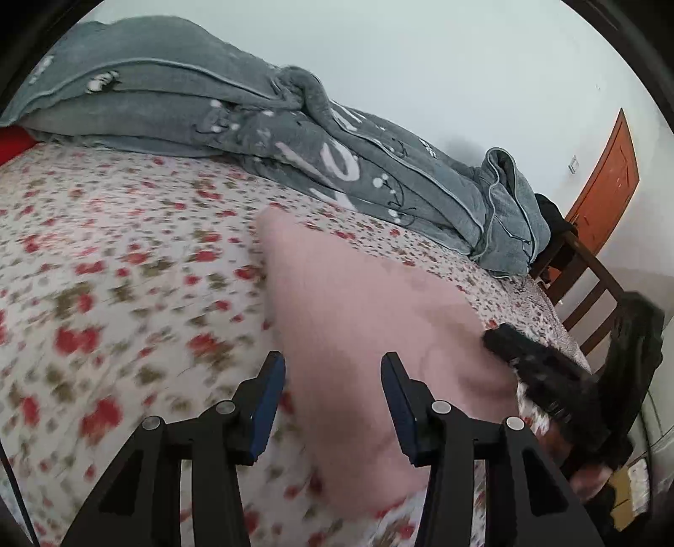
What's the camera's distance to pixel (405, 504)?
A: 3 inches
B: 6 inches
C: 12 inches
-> B
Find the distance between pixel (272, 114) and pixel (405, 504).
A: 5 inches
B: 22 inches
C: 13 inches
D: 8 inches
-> B
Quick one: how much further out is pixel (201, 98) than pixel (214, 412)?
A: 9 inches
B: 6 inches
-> A
